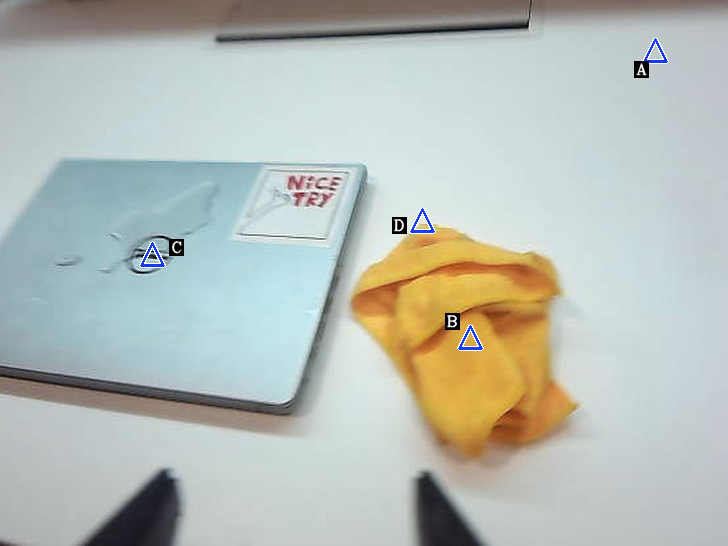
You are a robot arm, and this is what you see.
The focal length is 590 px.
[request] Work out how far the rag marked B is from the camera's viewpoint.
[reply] 14.9 in
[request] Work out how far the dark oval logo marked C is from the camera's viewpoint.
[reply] 19.4 in
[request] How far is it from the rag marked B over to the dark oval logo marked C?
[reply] 10.8 in
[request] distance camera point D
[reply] 19.2 in
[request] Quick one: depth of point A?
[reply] 22.3 in
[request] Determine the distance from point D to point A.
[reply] 11.5 in
